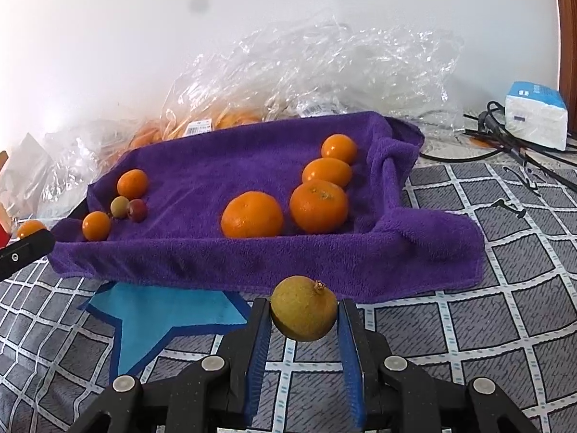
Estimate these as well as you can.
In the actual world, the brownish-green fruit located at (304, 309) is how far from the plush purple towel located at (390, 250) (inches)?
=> 2.6 inches
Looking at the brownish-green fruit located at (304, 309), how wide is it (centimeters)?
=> 2.6 centimeters
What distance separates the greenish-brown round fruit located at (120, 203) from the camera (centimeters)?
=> 27.3 centimeters
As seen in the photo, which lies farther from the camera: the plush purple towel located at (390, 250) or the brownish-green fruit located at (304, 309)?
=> the plush purple towel
